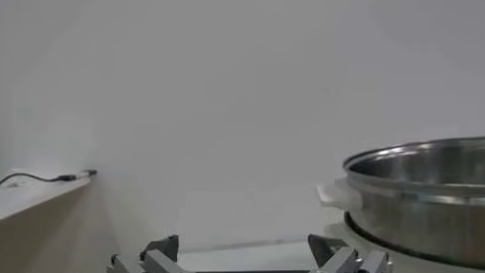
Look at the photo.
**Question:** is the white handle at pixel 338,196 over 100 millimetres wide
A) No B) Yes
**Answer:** A

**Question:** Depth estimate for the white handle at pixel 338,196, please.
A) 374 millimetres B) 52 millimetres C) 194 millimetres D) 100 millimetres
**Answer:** A

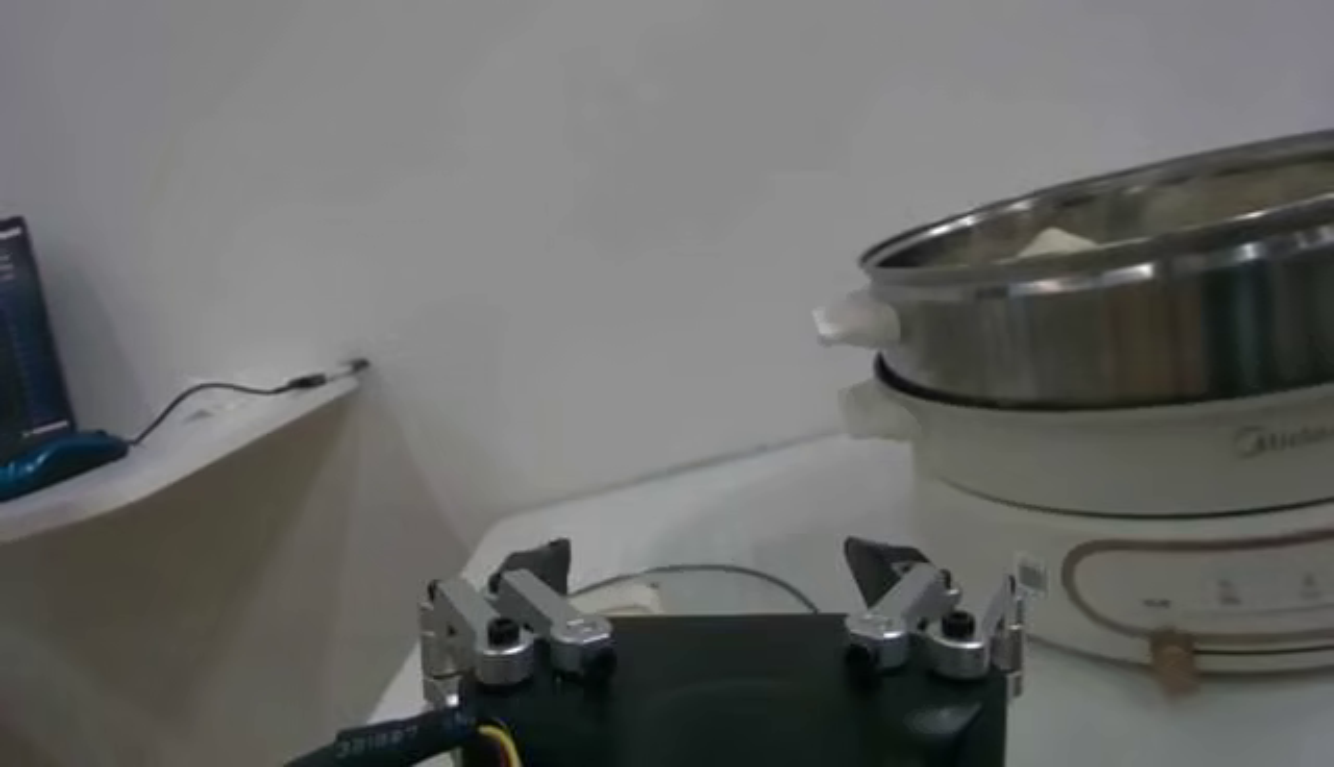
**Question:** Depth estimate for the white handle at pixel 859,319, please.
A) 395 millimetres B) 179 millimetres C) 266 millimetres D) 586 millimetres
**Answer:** A

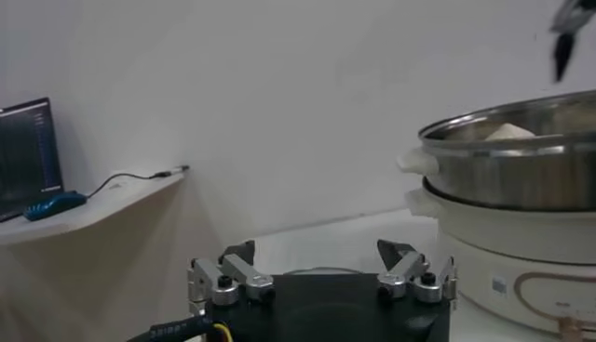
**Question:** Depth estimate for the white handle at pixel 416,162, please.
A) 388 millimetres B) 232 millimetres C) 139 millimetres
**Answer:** A

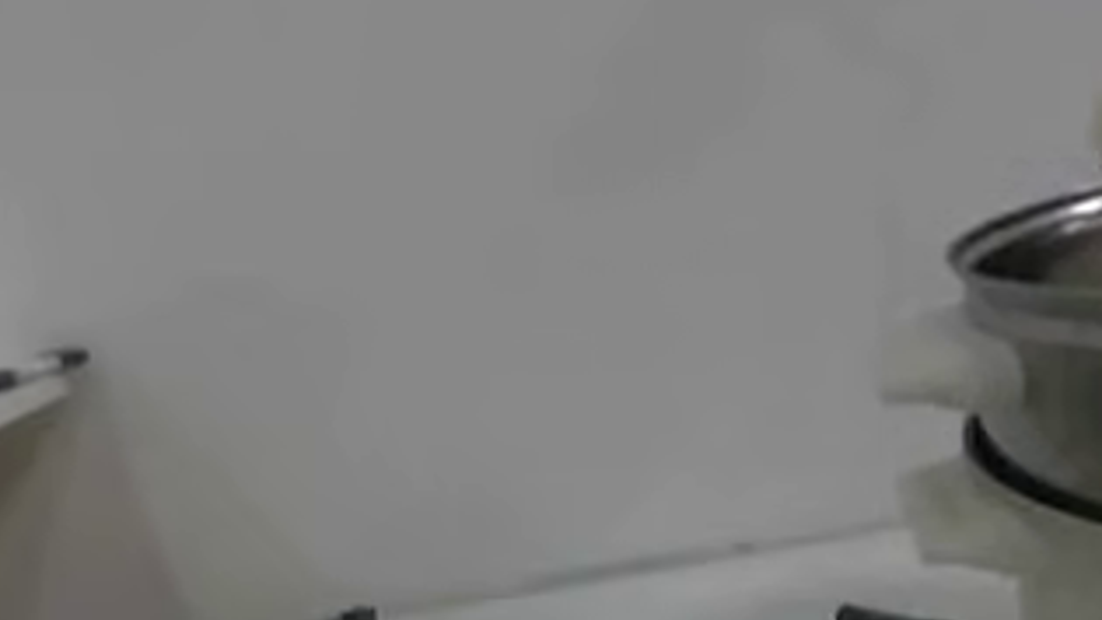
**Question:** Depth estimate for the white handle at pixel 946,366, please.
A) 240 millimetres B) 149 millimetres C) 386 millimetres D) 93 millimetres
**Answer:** C

